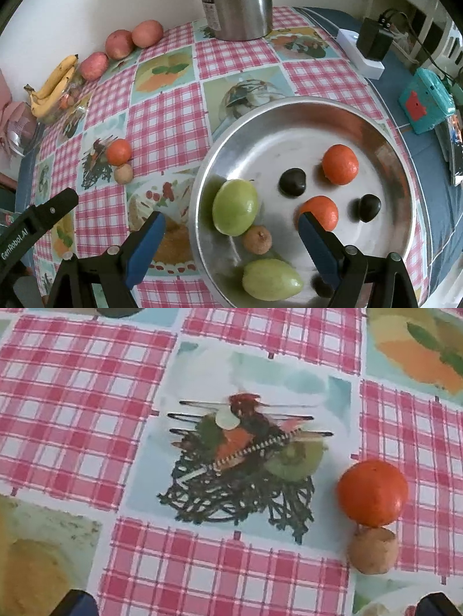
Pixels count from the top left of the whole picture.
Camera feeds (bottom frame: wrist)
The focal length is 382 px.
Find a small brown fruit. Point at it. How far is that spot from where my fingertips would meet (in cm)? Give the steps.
Where the fingertips would meet: pixel (252, 580), depth ≈ 13.1 cm
Small brown fruit: pixel (372, 551), depth ≈ 17.8 cm
Ahead = object depth − fingertip depth = 17.8 − 13.1 = 4.7 cm
Right of the fingertips ≈ 5.8 cm
Down from the fingertips ≈ -0.1 cm
Straight-line distance = √(ahead² + right² + down²) = √(4.7² + 5.8² + (-0.1)²) = 7.5 cm
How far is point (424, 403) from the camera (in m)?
0.246
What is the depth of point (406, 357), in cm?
25.8
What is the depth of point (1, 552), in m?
0.165
